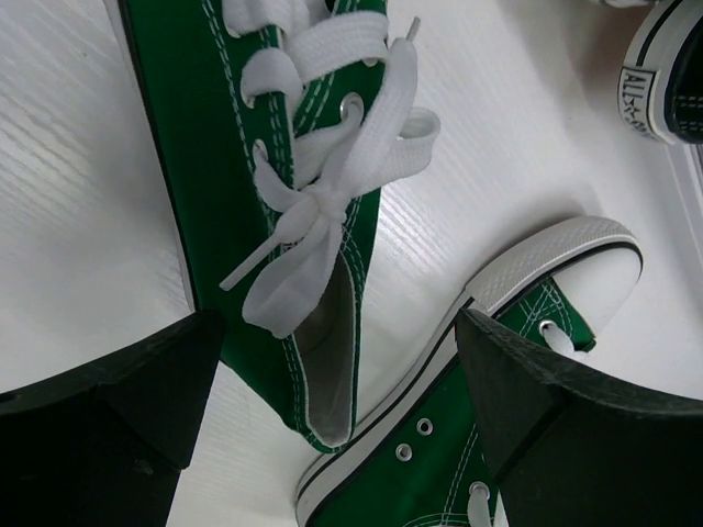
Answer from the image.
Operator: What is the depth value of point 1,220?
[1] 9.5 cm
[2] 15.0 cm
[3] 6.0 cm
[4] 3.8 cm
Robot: [2]
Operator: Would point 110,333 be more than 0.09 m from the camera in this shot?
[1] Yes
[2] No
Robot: [1]
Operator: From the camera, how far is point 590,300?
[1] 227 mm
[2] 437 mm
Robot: [1]
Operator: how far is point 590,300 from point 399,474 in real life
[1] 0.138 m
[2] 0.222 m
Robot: [1]
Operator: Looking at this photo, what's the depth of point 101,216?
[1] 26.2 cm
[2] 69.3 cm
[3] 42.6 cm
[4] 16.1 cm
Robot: [4]
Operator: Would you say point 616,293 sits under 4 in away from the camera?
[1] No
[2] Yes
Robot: [1]
